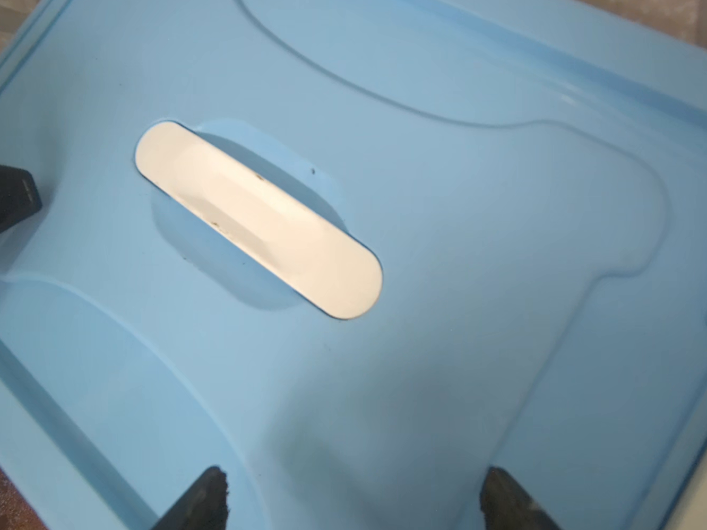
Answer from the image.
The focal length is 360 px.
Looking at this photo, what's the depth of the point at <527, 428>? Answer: roughly 115 millimetres
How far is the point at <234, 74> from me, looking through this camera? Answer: roughly 159 millimetres
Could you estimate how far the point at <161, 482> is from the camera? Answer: roughly 126 millimetres
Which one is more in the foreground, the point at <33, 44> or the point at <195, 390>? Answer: the point at <195, 390>
